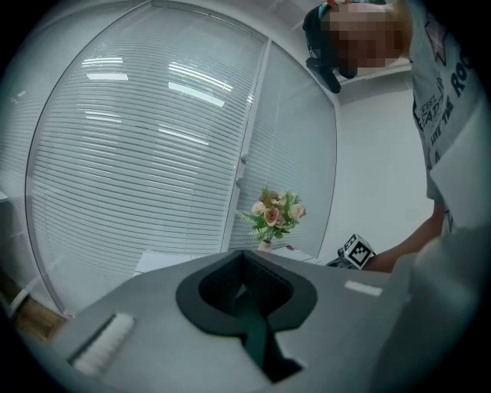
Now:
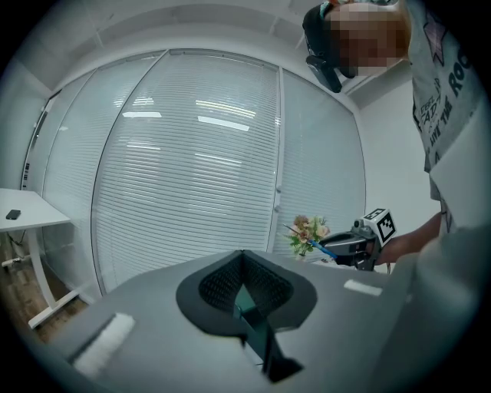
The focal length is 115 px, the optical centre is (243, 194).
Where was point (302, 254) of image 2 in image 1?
[267, 241]
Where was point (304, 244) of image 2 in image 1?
[271, 228]
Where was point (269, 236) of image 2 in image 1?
[228, 217]
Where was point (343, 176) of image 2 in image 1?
[315, 160]
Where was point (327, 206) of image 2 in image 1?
[297, 188]
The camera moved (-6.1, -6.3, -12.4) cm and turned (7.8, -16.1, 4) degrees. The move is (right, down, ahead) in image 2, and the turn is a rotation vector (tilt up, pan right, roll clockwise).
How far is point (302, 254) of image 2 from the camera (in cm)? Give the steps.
Same point in image 1: (267, 241)
Lens distortion: too large to triangulate
Depth by eye: about 45.2 cm
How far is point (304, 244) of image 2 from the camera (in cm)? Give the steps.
Same point in image 1: (271, 228)
Lens distortion: too large to triangulate
Depth by eye: about 38.1 cm
